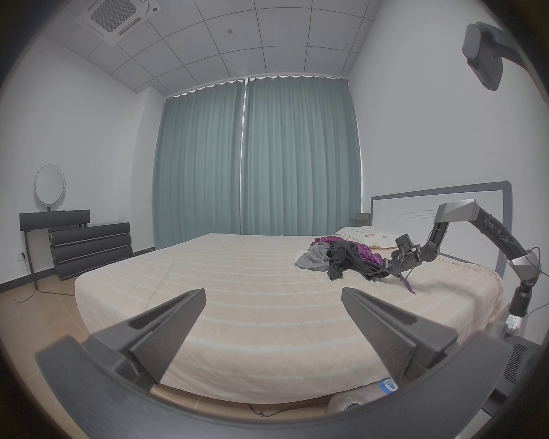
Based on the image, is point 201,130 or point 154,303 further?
point 201,130

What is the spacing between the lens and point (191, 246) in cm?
106.4

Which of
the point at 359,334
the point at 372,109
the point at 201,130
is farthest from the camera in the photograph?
the point at 201,130

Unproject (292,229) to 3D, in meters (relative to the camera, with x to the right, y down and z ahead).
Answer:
(0.246, 0.130, 1.976)

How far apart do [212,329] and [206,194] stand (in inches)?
79.25

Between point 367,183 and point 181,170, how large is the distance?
8.858 feet

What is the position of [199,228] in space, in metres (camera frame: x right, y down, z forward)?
(-1.115, 0.132, 2.070)

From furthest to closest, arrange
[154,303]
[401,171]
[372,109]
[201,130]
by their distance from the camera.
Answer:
[201,130] > [372,109] > [401,171] > [154,303]

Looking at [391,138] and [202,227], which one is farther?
[202,227]

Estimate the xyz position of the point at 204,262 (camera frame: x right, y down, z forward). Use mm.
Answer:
(-387, 238, 765)

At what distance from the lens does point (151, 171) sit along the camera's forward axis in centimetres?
200.7

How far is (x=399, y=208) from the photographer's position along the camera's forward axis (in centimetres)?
108.5

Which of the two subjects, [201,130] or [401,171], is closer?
[401,171]

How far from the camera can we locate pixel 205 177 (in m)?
2.01

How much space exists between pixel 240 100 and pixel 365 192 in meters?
2.29

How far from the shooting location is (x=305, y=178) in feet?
6.29

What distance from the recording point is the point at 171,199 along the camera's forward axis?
6.795ft

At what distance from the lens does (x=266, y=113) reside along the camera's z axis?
1.88m

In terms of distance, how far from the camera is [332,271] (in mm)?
607

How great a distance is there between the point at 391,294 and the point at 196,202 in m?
2.33

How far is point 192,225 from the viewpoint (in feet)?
6.81

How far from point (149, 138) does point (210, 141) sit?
1178mm

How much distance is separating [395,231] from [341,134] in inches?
59.49
